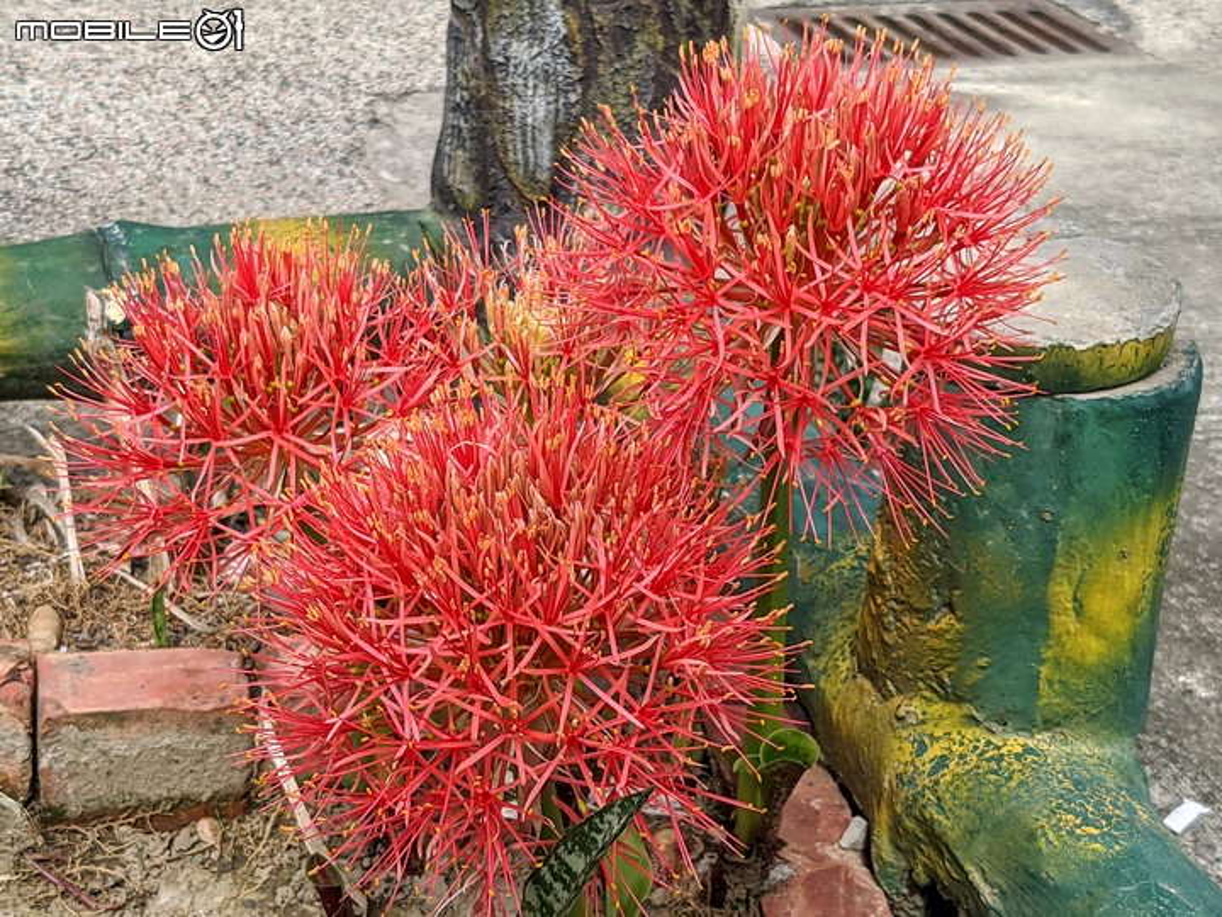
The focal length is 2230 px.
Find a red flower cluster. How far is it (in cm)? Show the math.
Location: (503, 635)
Edge pixels: (289, 768), (727, 503)
Size in the image = √((727 - 289)² + (768 - 503)²) = 512 px
Physical size ≈ 18.0 cm
Depth = focal length · physical size / size in the image = 2230 · 18.0 / 512 = 78.4 cm
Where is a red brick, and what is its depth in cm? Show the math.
Location: (138, 731)
Edge pixels: (38, 742), (241, 719)
Size in the image = √((241 - 38)² + (742 - 719)²) = 204 px
Physical size ≈ 9.4 cm
Depth = focal length · physical size / size in the image = 2230 · 9.4 / 204 = 102.8 cm
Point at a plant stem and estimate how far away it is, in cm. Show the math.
Location: (769, 697)
Edge pixels: (749, 846), (783, 469)
Size in the image = √((783 - 749)² + (846 - 469)²) = 379 px
Physical size ≈ 15.2 cm
Depth = focal length · physical size / size in the image = 2230 · 15.2 / 379 = 89.4 cm
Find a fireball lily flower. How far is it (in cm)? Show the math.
Location: (817, 264)
Edge pixels: (606, 114), (1007, 423)
Size in the image = √((1007 - 606)² + (423 - 114)²) = 506 px
Physical size ≈ 18.7 cm
Depth = focal length · physical size / size in the image = 2230 · 18.7 / 506 = 82.4 cm
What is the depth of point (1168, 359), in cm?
96.6
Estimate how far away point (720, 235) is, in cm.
82.5
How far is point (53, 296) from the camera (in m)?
1.222
